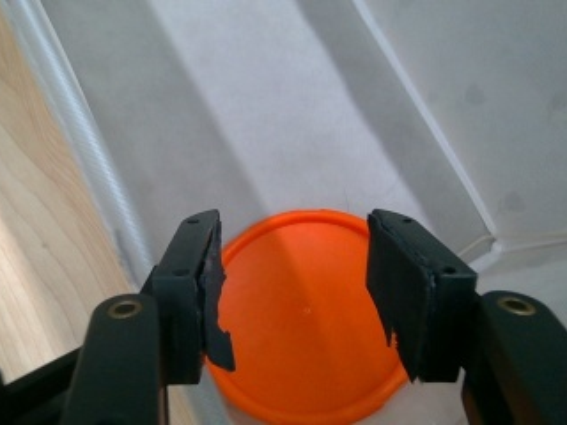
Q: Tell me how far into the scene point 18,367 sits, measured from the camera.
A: It's 247 mm away.
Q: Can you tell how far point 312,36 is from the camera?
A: Estimated at 350 mm.
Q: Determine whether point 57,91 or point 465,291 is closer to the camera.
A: Point 465,291 is in front.
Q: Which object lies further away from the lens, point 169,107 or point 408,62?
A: Point 408,62 is further away.
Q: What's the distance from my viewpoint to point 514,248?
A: Close to 330 mm.
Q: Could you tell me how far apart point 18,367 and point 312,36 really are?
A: About 349 mm.
